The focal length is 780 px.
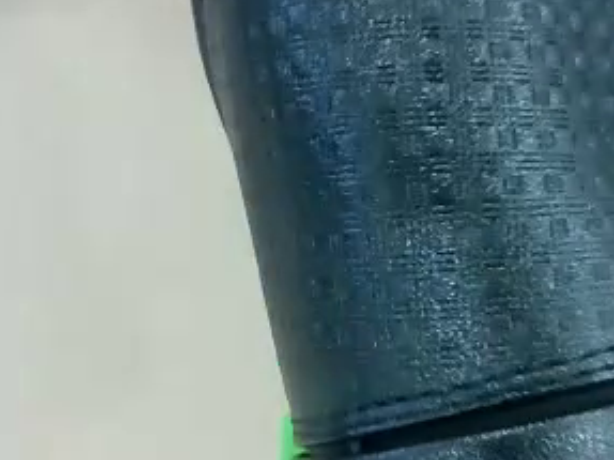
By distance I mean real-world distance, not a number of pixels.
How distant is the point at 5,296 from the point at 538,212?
1.238ft

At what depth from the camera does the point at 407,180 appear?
0.287 ft

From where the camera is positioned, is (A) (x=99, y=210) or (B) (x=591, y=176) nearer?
(B) (x=591, y=176)

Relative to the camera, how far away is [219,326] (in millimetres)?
386

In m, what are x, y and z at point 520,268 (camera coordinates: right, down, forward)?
(0.024, 0.004, 0.085)

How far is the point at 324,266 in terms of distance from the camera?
92 millimetres

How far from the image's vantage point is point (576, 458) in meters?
0.08

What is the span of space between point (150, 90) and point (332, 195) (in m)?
0.32

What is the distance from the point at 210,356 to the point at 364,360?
12.09 inches

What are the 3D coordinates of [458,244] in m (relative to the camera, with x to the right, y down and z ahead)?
(0.017, 0.002, 0.086)

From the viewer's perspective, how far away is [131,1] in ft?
1.27

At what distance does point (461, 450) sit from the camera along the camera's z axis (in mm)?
82

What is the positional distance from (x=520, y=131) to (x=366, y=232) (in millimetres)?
21

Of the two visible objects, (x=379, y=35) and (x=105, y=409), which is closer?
(x=379, y=35)

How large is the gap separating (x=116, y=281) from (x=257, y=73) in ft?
1.04

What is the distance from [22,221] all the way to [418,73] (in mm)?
359

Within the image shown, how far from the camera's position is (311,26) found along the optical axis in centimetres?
9.1

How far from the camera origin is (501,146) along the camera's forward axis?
85 millimetres

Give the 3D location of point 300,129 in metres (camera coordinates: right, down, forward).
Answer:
(-0.001, -0.012, 0.092)

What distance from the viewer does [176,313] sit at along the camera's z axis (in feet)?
1.28
